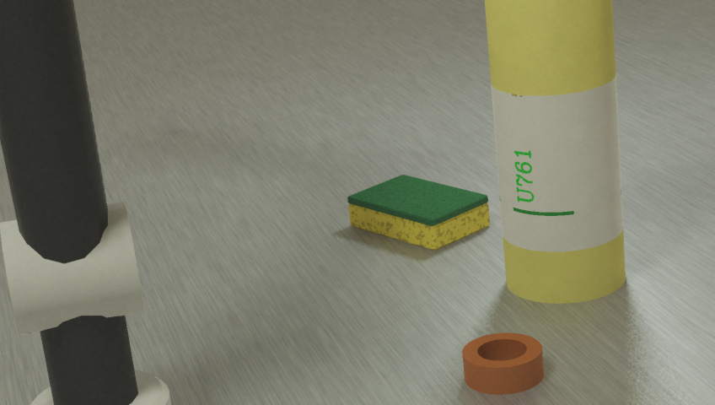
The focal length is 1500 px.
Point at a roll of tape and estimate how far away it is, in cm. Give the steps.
Pixel: (502, 364)
Opposite edges: (464, 367), (542, 360)
Size in the image = √((542 - 464)² + (367 - 360)²) = 78 px
Real size ≈ 5.0 cm
Distance = focal length × real size / size in the image = 1500 × 5.0 / 78 = 96.2 cm
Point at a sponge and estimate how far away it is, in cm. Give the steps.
Pixel: (419, 212)
Opposite edges: (351, 195), (483, 228)
Size in the image = √((483 - 351)² + (228 - 195)²) = 136 px
Real size ≈ 11.7 cm
Distance = focal length × real size / size in the image = 1500 × 11.7 / 136 = 129.0 cm
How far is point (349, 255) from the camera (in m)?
1.20
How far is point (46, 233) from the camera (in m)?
0.85
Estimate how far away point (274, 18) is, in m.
2.07
